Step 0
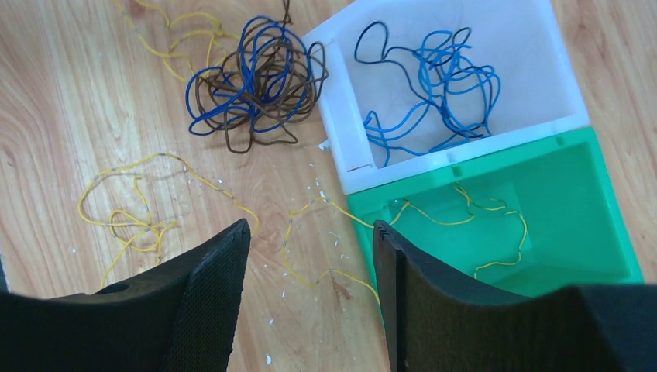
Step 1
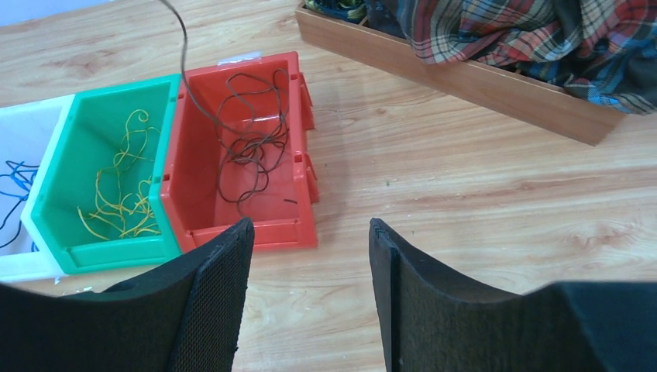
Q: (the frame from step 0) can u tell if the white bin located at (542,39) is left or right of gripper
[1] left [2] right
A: 2
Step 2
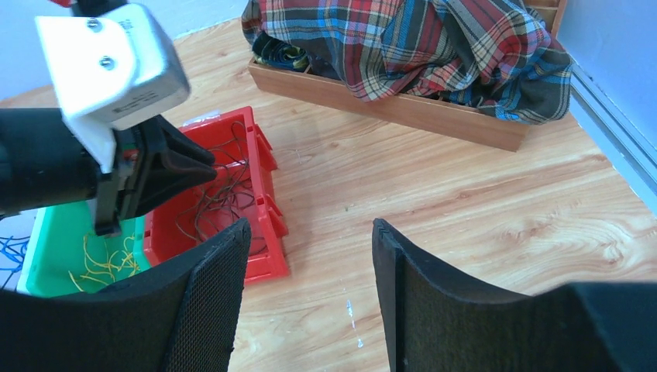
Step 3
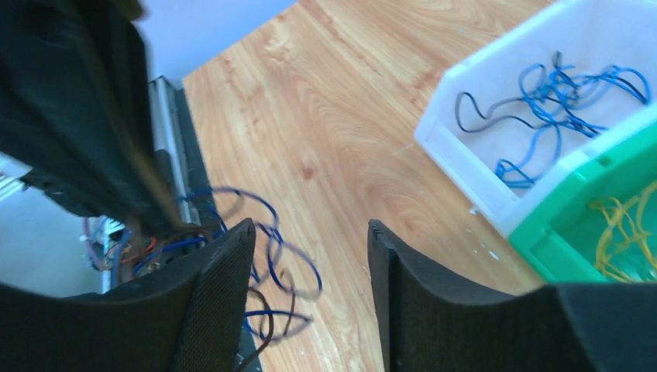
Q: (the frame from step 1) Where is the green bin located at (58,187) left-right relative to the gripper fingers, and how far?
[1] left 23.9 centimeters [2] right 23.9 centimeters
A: 1
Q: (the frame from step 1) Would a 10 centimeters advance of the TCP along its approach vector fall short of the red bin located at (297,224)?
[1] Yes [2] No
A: 2
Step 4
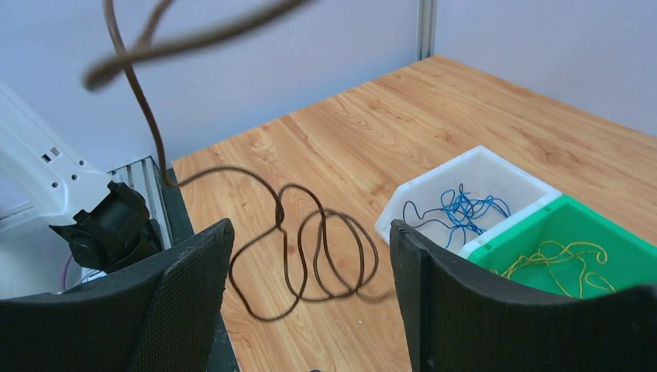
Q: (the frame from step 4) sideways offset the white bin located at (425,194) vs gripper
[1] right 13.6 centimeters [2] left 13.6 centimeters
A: 1
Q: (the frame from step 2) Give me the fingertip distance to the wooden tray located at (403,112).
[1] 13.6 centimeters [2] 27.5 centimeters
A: 2
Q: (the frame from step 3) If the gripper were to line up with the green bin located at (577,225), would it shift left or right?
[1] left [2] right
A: 2
